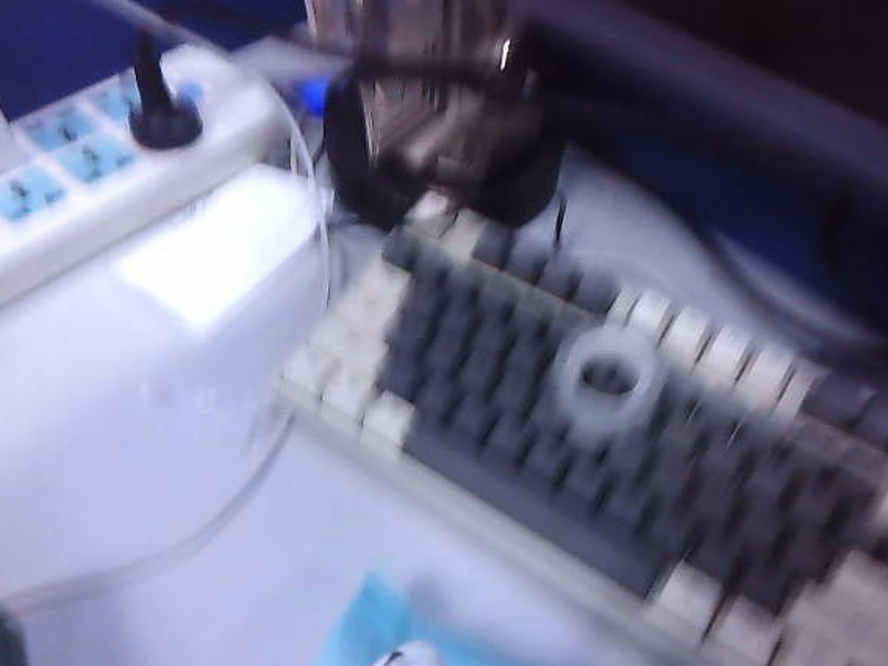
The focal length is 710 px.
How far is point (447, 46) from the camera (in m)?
0.339
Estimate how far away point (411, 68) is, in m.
0.349
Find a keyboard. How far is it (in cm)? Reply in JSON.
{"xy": [759, 512], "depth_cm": 28.5}
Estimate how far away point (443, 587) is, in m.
0.305
